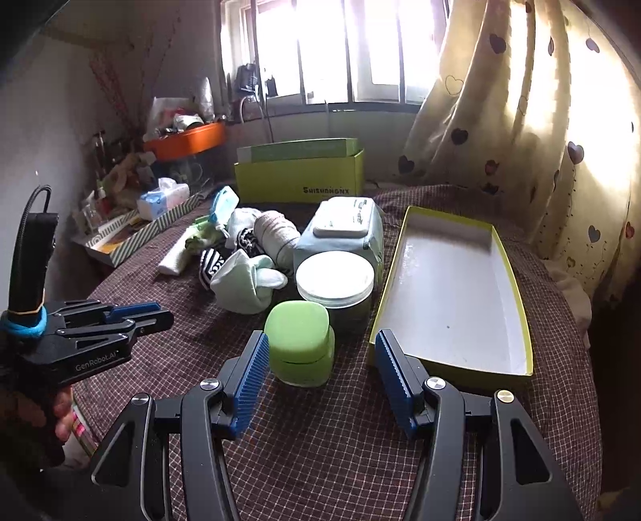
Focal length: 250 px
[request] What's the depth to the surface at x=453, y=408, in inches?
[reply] 2.4
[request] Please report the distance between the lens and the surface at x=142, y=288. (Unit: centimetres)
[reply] 32.2
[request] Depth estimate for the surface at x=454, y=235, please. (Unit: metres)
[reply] 0.359
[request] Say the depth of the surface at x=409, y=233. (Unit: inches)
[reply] 14.5
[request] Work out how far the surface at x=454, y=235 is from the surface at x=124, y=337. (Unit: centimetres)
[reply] 43.7
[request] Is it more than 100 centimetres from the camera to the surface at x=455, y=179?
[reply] no
